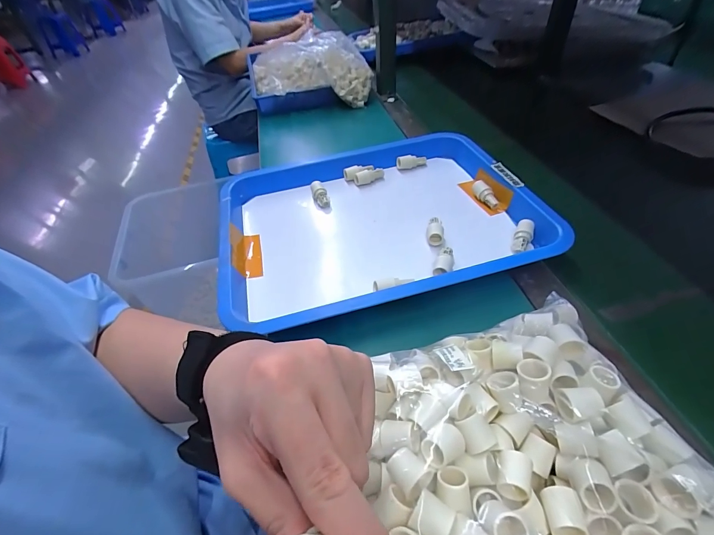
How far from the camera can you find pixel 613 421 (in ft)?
0.778

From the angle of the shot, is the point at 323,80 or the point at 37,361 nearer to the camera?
the point at 37,361

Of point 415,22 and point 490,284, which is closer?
point 490,284

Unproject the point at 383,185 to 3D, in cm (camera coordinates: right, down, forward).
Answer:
(4.6, -14.3, 60.4)

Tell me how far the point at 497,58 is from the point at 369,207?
70.5 cm

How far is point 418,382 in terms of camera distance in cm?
26.2

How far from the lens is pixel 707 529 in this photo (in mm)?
207

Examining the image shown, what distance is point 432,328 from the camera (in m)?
0.400

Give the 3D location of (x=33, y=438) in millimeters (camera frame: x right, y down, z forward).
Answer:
(-171, 91, 183)

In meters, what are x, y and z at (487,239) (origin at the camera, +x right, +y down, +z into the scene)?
(0.201, -0.043, 0.531)

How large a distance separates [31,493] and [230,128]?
1402 millimetres

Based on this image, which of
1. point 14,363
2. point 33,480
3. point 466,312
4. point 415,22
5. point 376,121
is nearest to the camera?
point 33,480

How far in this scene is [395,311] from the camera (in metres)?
0.405

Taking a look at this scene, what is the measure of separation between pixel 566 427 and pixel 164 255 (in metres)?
1.967

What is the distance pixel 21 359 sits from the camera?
20.2 cm

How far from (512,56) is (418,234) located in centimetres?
68.9

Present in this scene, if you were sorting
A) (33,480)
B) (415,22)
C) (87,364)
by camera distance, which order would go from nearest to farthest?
(33,480), (87,364), (415,22)

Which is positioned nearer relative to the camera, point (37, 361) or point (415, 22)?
point (37, 361)

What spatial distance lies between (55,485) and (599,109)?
102.2cm

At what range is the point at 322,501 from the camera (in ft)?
0.395

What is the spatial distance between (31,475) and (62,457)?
0.065 feet

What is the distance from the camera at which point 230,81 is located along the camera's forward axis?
4.062ft

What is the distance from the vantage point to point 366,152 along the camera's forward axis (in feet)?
1.993
